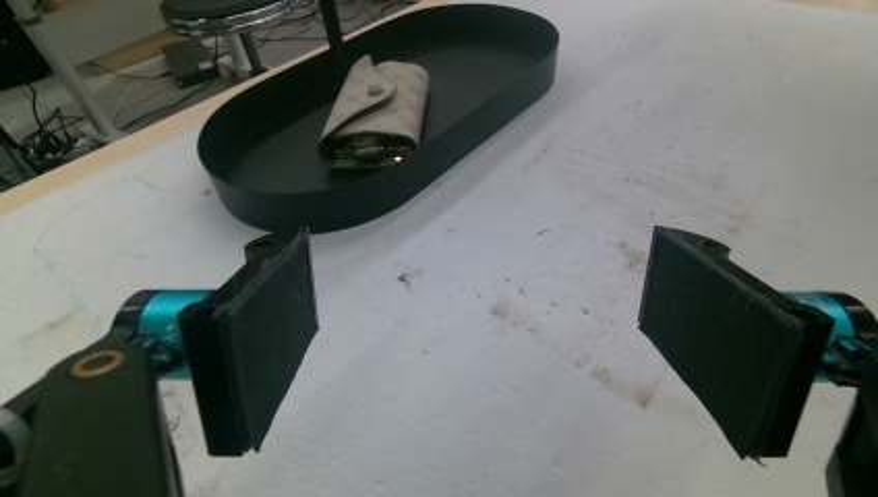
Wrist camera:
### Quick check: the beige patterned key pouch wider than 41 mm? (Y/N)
Y

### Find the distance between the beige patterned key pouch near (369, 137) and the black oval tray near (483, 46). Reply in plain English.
186 mm

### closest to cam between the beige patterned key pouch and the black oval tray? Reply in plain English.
The beige patterned key pouch is the nearer one.

